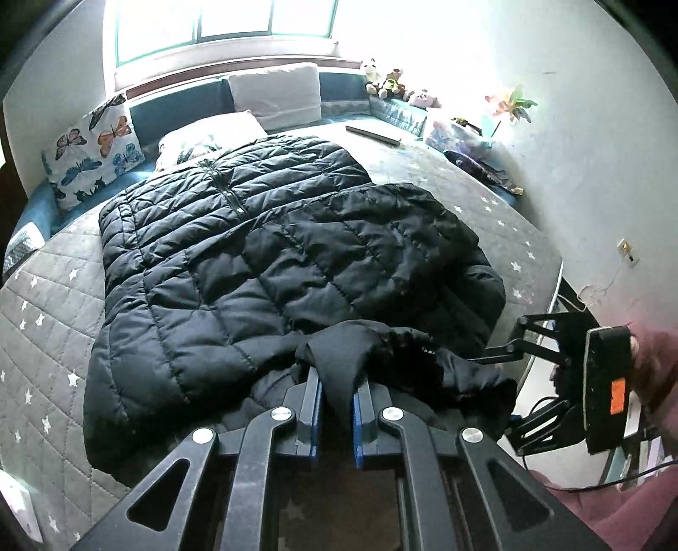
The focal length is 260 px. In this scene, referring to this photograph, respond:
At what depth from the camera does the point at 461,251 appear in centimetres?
26.3

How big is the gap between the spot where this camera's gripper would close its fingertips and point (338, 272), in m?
0.119

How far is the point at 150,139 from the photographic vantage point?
1.015m

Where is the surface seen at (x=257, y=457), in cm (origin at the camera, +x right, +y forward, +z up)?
(-2.0, 5.2, -4.1)

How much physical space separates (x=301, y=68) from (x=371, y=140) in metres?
1.317

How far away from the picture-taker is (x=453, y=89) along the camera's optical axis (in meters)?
1.374

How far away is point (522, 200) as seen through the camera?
1.616 metres

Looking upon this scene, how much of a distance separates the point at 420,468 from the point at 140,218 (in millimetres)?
408

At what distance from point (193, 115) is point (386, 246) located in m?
1.617

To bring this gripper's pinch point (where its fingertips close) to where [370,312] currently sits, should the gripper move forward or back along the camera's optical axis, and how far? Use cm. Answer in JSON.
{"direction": "forward", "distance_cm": 8.6}

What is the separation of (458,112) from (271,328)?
210.4 centimetres

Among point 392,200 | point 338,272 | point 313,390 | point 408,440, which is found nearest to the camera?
point 408,440

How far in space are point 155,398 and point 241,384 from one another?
7.2 centimetres

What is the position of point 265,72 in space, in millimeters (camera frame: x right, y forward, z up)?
(-468, 1153, 1373)

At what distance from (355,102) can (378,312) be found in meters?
2.162

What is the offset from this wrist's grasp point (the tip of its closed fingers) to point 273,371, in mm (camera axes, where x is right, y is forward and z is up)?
(-47, 45, -23)

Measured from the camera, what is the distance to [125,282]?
0.219m

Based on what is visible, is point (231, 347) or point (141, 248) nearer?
point (231, 347)

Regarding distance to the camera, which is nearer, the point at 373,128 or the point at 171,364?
the point at 171,364

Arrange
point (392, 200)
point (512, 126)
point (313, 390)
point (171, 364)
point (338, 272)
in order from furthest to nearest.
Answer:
point (512, 126)
point (392, 200)
point (338, 272)
point (171, 364)
point (313, 390)

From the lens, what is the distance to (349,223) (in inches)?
10.79

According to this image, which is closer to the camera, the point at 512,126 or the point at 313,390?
the point at 313,390

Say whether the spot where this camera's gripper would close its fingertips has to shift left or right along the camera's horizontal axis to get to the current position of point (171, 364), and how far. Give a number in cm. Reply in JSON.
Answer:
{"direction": "left", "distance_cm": 12.7}

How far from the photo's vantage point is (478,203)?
53.9 centimetres

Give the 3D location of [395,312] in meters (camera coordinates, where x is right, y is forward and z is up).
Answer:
(0.050, 0.230, -0.020)

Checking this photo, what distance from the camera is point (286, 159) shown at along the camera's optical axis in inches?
15.24

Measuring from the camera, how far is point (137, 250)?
24.5 cm
